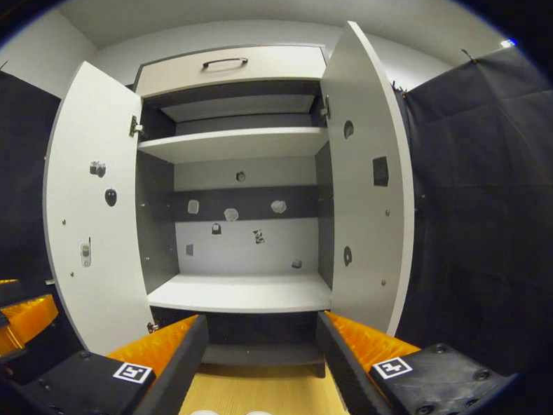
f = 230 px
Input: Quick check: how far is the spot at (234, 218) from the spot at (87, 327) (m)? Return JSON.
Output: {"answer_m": 0.590}
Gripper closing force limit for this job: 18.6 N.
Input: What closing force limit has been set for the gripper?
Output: The gripper's closing force limit is 18.6 N.
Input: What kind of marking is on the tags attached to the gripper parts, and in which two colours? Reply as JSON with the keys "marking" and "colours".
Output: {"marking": "blocky square code pattern", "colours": ["black", "white"]}
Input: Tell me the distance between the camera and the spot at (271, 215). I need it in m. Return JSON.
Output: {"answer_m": 0.762}
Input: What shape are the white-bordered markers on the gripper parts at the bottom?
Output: Square, seen at an angle
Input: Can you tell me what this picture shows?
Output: A white and dark grey cabinet stands with both doors open and its shelves empty, seen between two black and orange gripper parts with dark fabric hanging on either side.
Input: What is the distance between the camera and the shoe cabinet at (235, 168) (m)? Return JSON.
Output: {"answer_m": 0.764}
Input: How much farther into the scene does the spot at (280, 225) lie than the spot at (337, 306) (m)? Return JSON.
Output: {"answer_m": 0.335}
